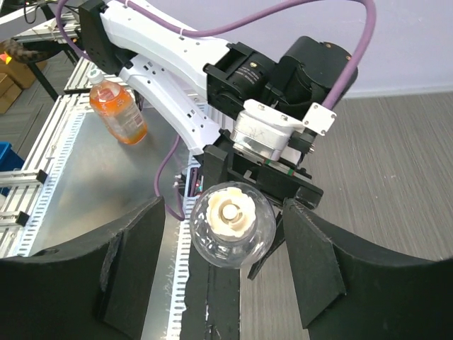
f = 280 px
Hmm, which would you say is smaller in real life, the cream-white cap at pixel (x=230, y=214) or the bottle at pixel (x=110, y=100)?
cream-white cap
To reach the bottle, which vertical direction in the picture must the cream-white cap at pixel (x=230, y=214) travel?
up
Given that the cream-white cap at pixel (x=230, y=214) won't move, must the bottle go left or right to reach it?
right
